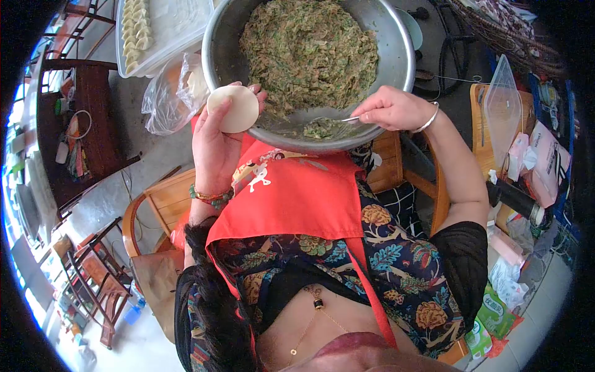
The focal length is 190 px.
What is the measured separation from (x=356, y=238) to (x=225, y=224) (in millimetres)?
144

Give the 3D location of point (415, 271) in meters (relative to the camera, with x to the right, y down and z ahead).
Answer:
(0.130, 0.095, 0.160)

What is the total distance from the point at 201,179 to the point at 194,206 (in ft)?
0.219

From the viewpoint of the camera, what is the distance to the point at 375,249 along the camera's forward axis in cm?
18.4

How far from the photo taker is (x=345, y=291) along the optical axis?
15.7cm

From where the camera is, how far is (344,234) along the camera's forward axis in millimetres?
196

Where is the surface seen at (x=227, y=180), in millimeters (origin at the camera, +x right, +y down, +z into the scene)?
(-102, -4, 273)

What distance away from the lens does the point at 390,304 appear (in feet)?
0.450

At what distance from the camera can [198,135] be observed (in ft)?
0.729

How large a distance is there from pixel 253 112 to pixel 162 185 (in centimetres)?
57.8

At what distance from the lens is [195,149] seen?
22.8cm

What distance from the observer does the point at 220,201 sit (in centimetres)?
27.6

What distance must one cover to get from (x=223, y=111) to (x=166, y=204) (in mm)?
679

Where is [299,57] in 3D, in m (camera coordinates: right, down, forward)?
(0.008, -0.248, 0.320)

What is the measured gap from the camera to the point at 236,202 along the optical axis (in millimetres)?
236

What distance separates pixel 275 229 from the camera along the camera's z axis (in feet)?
0.589

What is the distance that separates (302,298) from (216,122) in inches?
8.92
